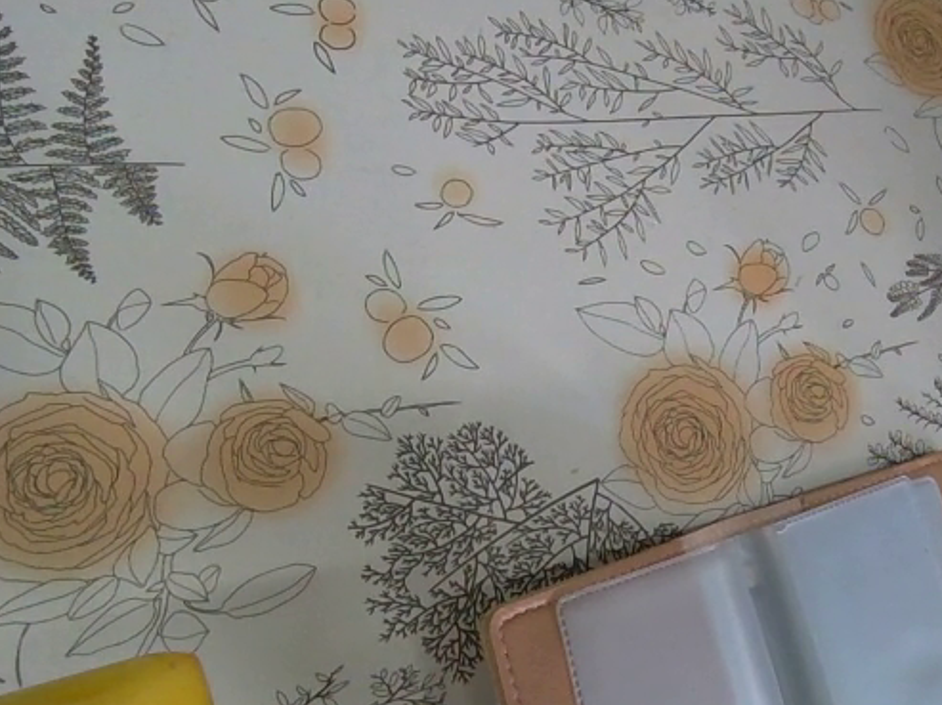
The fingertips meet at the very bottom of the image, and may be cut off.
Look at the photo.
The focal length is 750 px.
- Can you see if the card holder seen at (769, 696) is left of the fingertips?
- No.
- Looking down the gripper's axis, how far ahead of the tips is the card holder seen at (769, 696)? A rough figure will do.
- 3 inches.
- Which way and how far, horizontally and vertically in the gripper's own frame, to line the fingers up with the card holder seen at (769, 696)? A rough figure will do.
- 2 inches to the right / 3 inches down.
